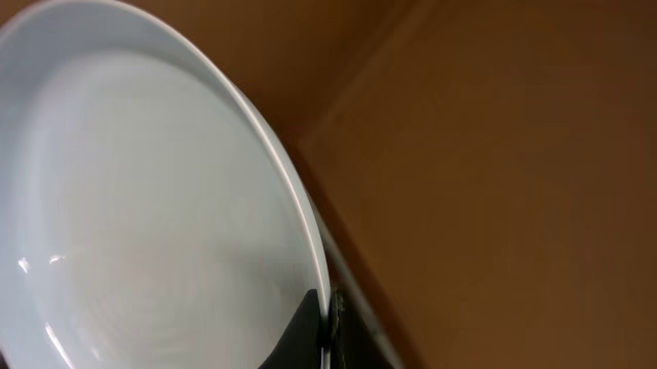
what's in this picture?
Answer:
a close-up of a shiny, pale round dish with black gripper tips at its rim, against a blurry brown background.
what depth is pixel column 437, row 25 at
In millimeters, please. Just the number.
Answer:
486
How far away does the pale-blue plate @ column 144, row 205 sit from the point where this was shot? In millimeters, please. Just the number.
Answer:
159
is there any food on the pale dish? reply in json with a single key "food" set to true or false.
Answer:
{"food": false}
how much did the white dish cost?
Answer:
i can't tell its price from the photo.
